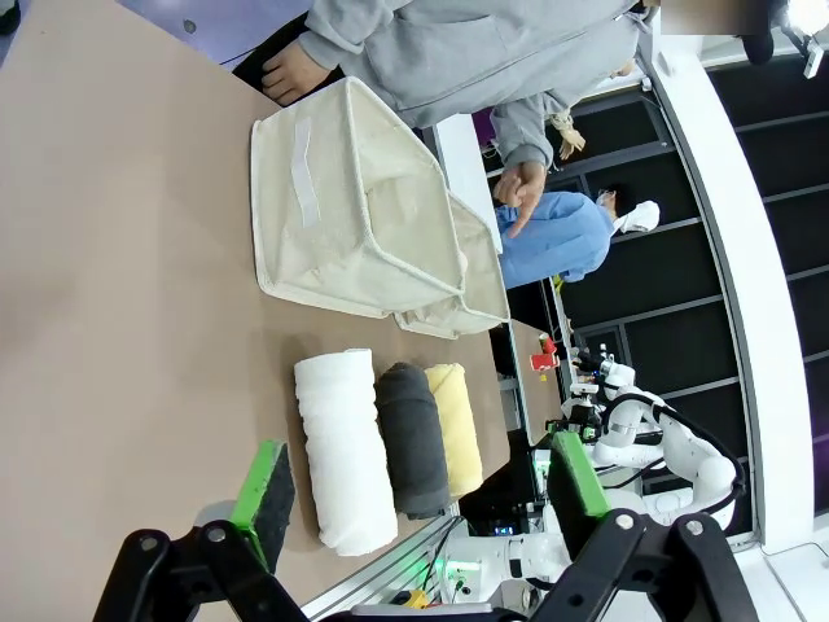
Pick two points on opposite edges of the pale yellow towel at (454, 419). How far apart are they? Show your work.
True size ≈ 21.0 cm
Edges: (444, 364), (469, 491)
Size in pixels = √((469 - 444)² + (491 - 364)²) = 129 px
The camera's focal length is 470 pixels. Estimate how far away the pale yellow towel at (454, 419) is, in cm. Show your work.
Depth = focal length · true size / size in pixels = 470 · 21.0 / 129 = 76.5 cm
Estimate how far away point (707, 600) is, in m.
0.07
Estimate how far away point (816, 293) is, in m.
3.17
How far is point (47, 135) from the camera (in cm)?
25.6
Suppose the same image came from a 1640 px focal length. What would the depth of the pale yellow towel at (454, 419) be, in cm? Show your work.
Depth = focal length · true size / size in pixels = 1640 · 21.0 / 129 = 267.0 cm
